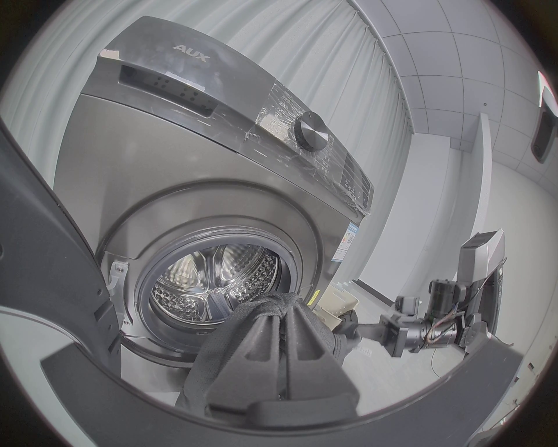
I want to know how far the spot at (394, 253) is from the camera.
(1) 13 feet
(2) 6 feet
Answer:
(2) 6 feet
Give me the range from the camera to the spot at (372, 267).
(1) 4 feet
(2) 7 feet
(3) 2 feet
(4) 12 feet
Answer:
(2) 7 feet
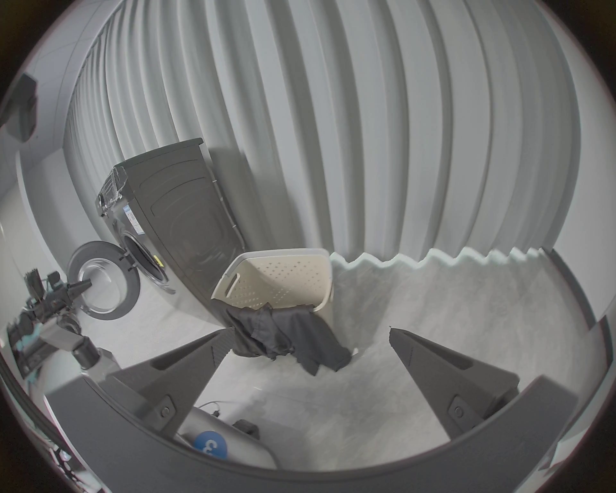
I want to know how far the spot at (188, 196) is from the camera.
(1) 4 feet
(2) 13 feet
(3) 2 feet
(4) 7 feet
Answer:
(3) 2 feet
Give me the range from the camera to the spot at (341, 129).
(1) 2 feet
(2) 4 feet
Answer:
(1) 2 feet
